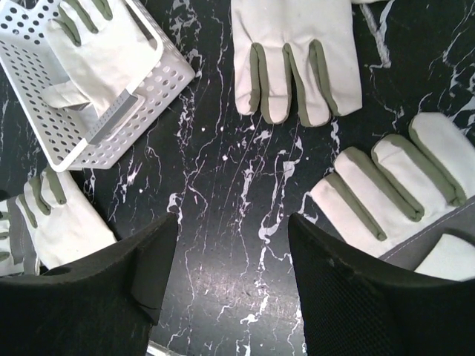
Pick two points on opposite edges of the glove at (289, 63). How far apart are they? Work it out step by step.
Actual size ~ 13.7 cm
Opposite edges: (234, 63), (357, 63)
Size in the image = 357 - 234 = 123 px
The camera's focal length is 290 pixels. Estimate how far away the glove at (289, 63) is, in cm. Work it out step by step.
Depth = focal length * actual size / size in the image = 290 * 13.7 / 123 = 32.3 cm
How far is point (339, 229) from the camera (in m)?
0.293
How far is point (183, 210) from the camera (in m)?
0.376
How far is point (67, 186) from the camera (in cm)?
43.9
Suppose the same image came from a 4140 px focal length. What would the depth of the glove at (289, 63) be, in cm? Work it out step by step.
Depth = focal length * actual size / size in the image = 4140 * 13.7 / 123 = 461.1 cm
